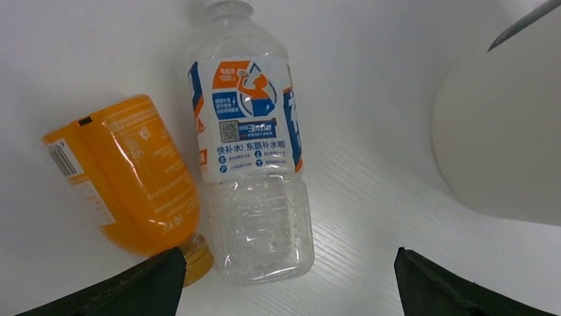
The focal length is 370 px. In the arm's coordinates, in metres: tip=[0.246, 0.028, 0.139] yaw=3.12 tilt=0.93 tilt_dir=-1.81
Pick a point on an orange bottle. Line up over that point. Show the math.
Orange bottle: at (116, 154)
Spot straight below the gripper: (258, 245)
Offset right in the picture ~ -0.076 m
Offset up in the picture ~ 0.049 m
Picture right, in the arm's axes = (cos(yaw), sin(yaw)) = (cos(3.12), sin(3.12)) = (-1.000, 0.022)
Picture up, in the arm's axes = (-sin(yaw), cos(yaw)) = (-0.022, -1.000)
Move = offset right * picture right + offset up * picture up = -0.076 * (-1.000, 0.022) + 0.049 * (-0.022, -1.000) = (0.075, -0.051) m
Goal = tip + move = (0.246, 0.028) + (0.075, -0.051) = (0.321, -0.023) m
Distance to move = sqrt(0.075**2 + (-0.051)**2) = 0.091 m
Lined up before moving (within 0.02 m)? 0.091 >= 0.02, so no
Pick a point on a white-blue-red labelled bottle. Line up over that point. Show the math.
White-blue-red labelled bottle: at (243, 97)
Spot straight below the gripper: (258, 245)
Offset right in the picture ~ -0.010 m
Offset up in the picture ~ 0.086 m
Picture right, in the arm's axes = (cos(yaw), sin(yaw)) = (cos(3.12), sin(3.12)) = (-1.000, 0.022)
Picture up, in the arm's axes = (-sin(yaw), cos(yaw)) = (-0.022, -1.000)
Move = offset right * picture right + offset up * picture up = -0.010 * (-1.000, 0.022) + 0.086 * (-0.022, -1.000) = (0.008, -0.086) m
Goal = tip + move = (0.246, 0.028) + (0.008, -0.086) = (0.254, -0.058) m
Distance to move = sqrt(0.008**2 + (-0.086)**2) = 0.086 m
Lined up before moving (within 0.02 m)? 0.086 >= 0.02, so no
